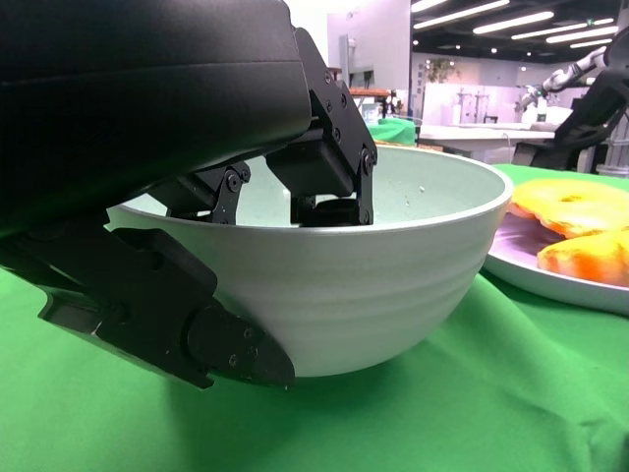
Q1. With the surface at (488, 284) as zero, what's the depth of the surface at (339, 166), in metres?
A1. -0.103 m.

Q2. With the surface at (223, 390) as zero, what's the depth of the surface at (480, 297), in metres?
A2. 0.057 m.

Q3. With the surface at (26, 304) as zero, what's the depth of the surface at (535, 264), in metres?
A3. 0.050 m.

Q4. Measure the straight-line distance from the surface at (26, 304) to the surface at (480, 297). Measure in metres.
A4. 0.302 m.

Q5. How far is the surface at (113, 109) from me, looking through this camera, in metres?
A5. 0.067 m.

